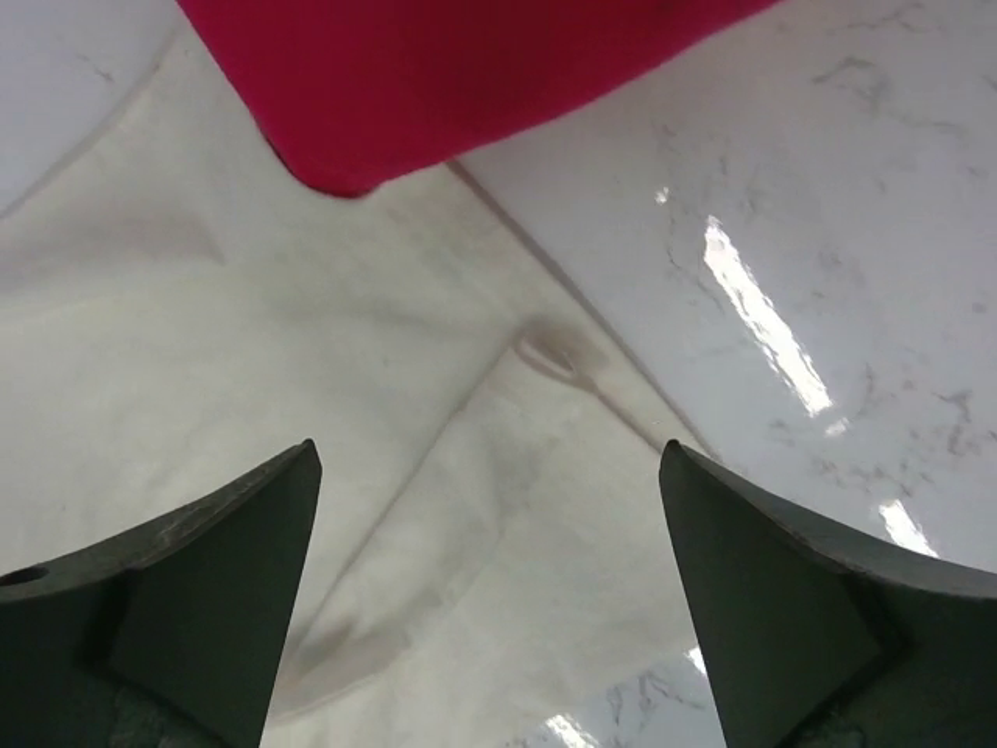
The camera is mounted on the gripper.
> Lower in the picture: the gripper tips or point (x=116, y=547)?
Point (x=116, y=547).
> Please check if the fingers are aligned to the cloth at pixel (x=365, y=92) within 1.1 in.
No.
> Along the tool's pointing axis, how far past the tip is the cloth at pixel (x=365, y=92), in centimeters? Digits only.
5.7
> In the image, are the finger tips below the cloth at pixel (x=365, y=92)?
Yes.
